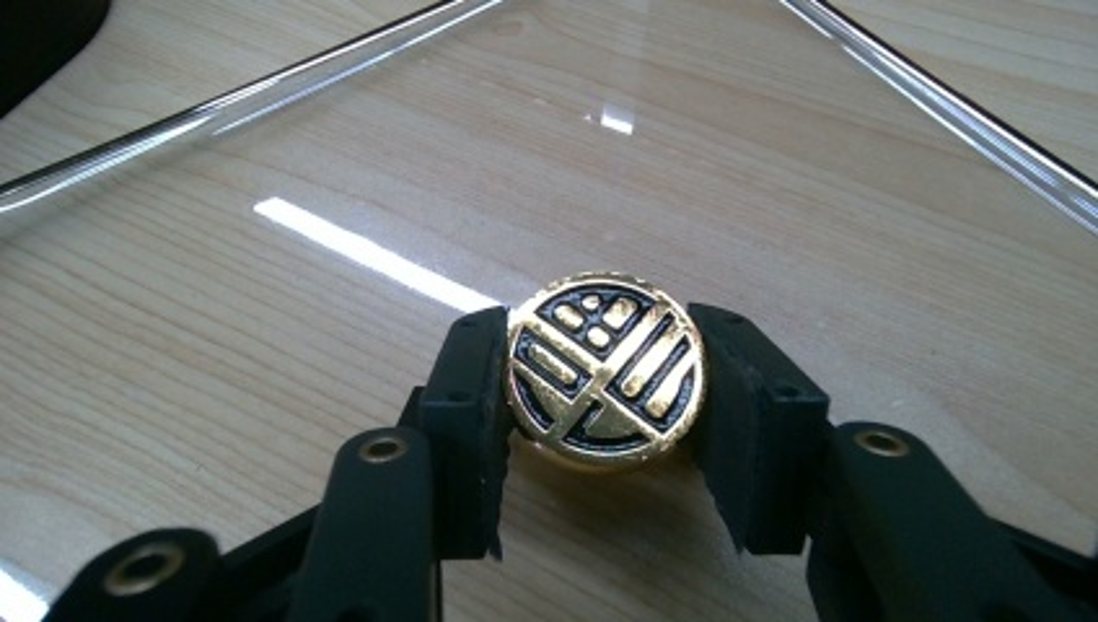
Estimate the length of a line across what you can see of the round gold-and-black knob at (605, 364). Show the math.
True size ≈ 3.0 cm
Edges: (605, 273), (605, 467)
Size in pixels = 467 − 273 = 194 px
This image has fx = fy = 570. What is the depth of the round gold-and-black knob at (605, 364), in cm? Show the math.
Depth = focal length × true size / size in pixels = 570 × 3.0 / 194 = 8.8 cm
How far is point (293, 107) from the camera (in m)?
0.16
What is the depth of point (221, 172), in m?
0.15
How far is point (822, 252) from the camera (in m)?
0.13
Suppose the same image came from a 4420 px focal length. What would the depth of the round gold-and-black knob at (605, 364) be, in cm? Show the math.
Depth = focal length × true size / size in pixels = 4420 × 3.0 / 194 = 68.4 cm
